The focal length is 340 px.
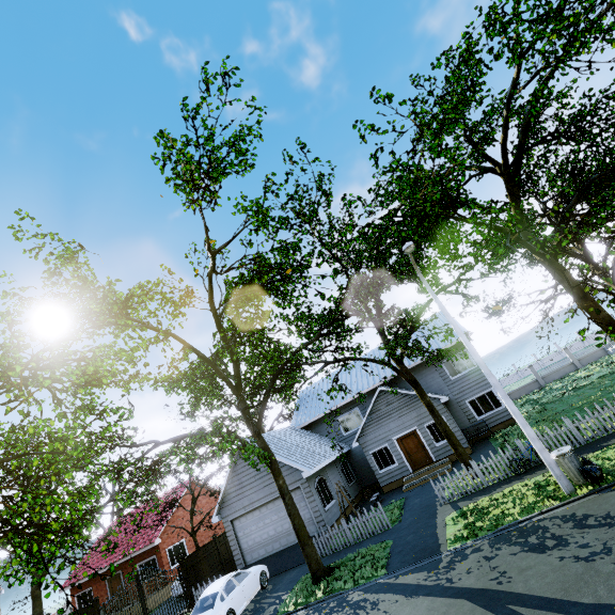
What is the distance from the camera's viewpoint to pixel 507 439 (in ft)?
61.1

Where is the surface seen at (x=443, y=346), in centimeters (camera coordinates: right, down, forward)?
(974, 279, 2459)

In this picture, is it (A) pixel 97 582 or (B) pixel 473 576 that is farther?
(A) pixel 97 582

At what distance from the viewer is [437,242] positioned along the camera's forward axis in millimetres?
13917

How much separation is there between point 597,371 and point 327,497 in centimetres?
2225

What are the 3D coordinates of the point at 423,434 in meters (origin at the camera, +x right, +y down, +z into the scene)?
(7.32, 7.99, 21.73)

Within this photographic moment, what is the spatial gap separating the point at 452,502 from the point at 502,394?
20.3ft

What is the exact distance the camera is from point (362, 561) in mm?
13030

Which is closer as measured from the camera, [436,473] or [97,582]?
[436,473]

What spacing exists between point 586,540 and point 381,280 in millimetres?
9649

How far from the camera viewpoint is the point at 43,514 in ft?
34.7

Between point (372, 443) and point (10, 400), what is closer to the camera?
point (10, 400)

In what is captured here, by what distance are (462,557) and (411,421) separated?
40.5 ft

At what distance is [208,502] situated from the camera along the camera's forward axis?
31950mm

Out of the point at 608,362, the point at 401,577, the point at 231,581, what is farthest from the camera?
the point at 608,362

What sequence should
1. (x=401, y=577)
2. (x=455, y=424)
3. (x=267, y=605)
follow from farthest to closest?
(x=455, y=424)
(x=267, y=605)
(x=401, y=577)

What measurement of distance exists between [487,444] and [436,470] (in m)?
3.62

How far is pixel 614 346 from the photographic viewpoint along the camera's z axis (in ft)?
95.3

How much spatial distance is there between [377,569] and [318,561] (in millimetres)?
2628

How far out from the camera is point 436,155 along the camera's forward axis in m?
7.39

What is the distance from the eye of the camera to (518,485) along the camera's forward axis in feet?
41.7

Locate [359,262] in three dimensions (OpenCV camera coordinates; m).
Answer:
(2.21, -1.93, 14.58)

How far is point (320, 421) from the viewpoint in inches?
1076
